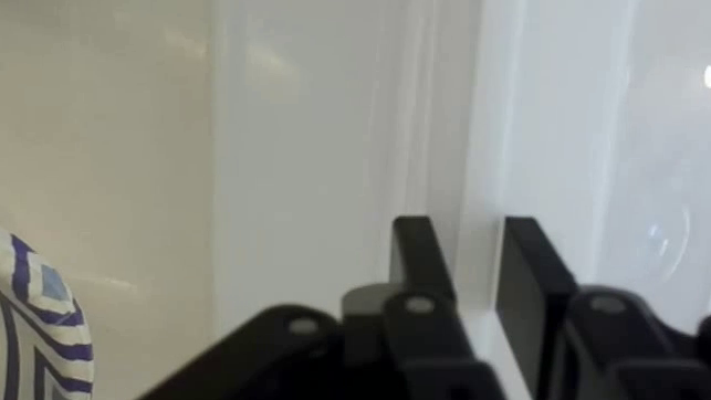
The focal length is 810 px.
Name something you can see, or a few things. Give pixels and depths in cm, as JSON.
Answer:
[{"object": "bin wall", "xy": [310, 74], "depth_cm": 30.7}]

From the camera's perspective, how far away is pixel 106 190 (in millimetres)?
288

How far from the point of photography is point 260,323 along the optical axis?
12.0 cm

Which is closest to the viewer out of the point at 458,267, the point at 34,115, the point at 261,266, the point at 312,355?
the point at 312,355

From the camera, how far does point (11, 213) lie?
0.27 meters

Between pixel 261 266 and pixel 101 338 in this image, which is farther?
pixel 261 266

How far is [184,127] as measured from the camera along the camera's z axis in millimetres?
294

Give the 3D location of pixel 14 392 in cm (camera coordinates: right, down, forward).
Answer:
(-12.2, 6.9, 28.6)

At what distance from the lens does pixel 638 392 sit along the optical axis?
3.95 inches

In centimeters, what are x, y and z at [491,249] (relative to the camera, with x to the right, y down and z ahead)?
(2.9, 1.0, 17.3)

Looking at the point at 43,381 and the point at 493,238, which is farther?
the point at 43,381

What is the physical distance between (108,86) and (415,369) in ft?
0.66

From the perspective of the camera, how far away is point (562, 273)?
143 millimetres

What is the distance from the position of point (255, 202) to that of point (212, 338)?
0.06 meters

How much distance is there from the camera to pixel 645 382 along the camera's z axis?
102 mm

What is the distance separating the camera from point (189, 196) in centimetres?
30.7

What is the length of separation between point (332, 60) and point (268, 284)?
0.328 ft
